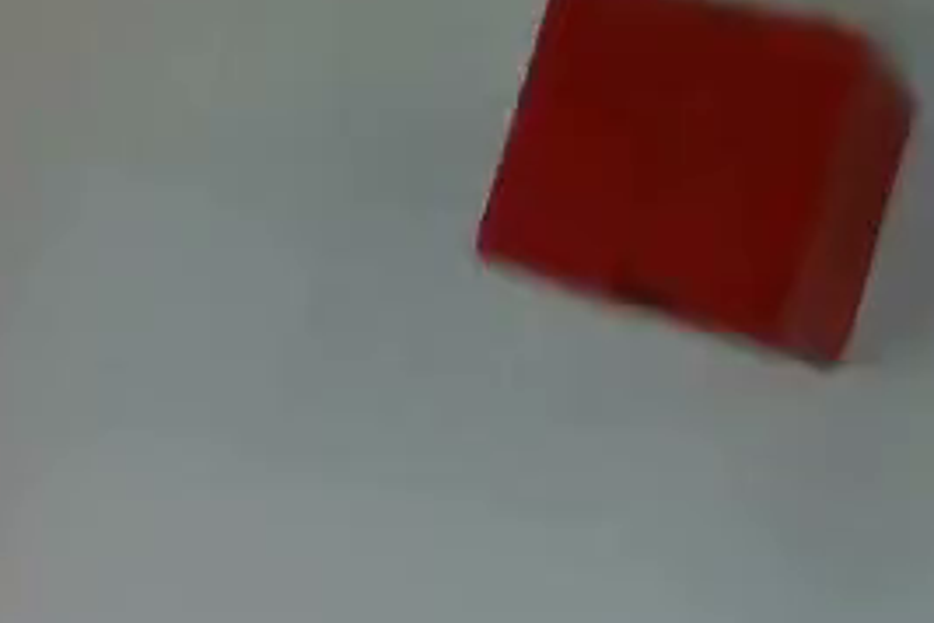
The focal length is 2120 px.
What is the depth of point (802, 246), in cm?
31.4
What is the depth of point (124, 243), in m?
0.40
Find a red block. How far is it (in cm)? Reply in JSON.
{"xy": [697, 169], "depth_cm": 32.0}
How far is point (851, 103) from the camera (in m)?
0.32
